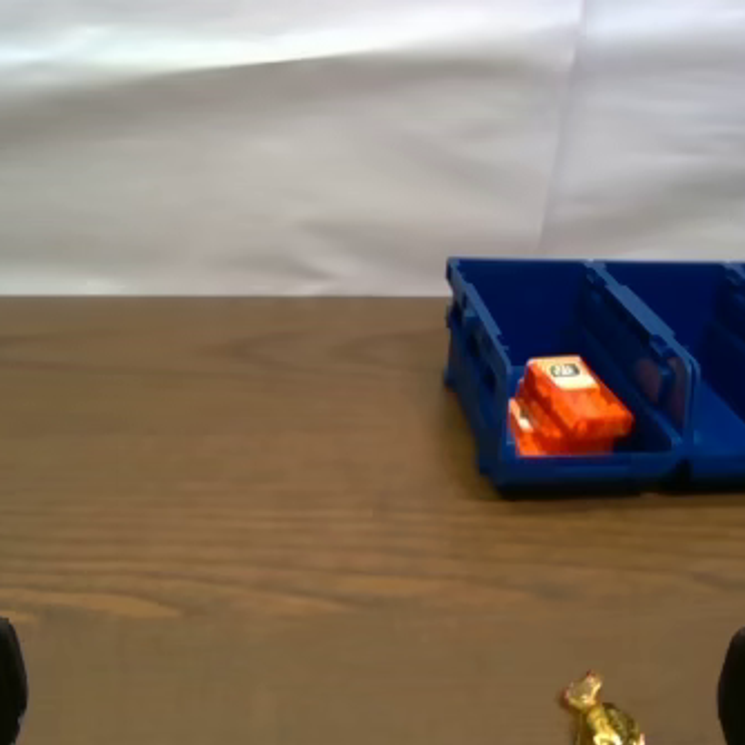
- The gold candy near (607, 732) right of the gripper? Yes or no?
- Yes.
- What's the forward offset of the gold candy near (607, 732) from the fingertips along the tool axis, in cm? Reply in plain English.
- Looking down the gripper's axis, the fingertips are behind the gold candy near (607, 732) by 11.6 centimetres.
